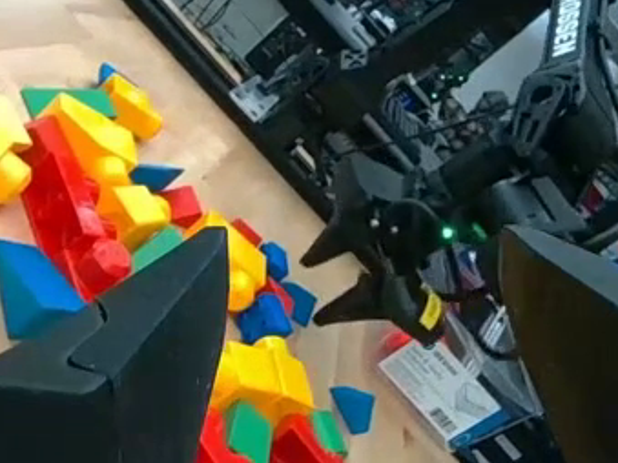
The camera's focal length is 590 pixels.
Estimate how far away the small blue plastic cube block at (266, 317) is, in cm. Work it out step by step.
Actual size: about 3.6 cm
Opposite edges: (239, 327), (284, 311)
Size in pixels = sqrt((284 - 239)^2 + (327 - 311)^2) = 48 px
Depth = focal length * actual size / size in pixels = 590 * 3.6 / 48 = 44.2 cm
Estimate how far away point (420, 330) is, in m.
0.427
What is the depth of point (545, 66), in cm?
45.8
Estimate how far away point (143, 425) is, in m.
0.067
